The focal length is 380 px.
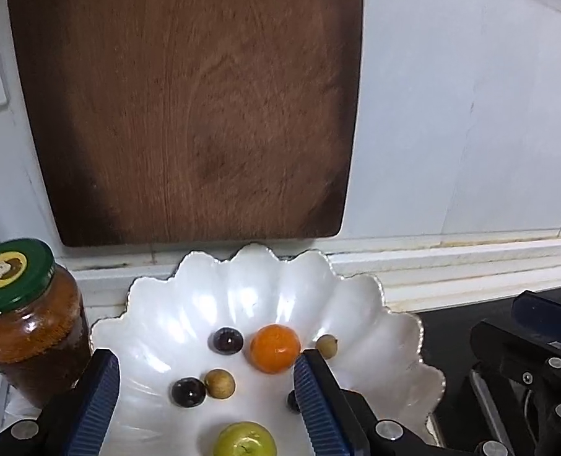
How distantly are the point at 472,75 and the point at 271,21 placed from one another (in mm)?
212

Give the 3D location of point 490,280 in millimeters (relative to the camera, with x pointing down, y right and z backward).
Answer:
(65, 294, -465)

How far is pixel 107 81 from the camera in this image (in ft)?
0.81

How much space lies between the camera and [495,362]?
0.14 metres

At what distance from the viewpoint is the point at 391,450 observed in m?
0.07

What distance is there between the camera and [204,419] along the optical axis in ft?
0.93

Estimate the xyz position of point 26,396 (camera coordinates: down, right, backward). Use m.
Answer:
(0.144, -0.212, -0.249)

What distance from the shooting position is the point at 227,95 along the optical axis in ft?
0.89

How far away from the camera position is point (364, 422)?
0.266 ft

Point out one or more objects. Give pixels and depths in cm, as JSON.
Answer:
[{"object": "wooden cutting board", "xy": [186, 43], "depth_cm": 24.5}, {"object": "green-lidded jar", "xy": [22, 316], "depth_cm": 21.3}]

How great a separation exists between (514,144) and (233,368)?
15.54 inches

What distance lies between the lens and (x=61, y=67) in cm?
23.2

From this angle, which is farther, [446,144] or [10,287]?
[446,144]

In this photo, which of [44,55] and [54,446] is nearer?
[54,446]

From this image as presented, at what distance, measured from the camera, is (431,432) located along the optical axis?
11.44 inches

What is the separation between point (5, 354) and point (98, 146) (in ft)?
0.58

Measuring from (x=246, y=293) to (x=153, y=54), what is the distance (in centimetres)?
24.0
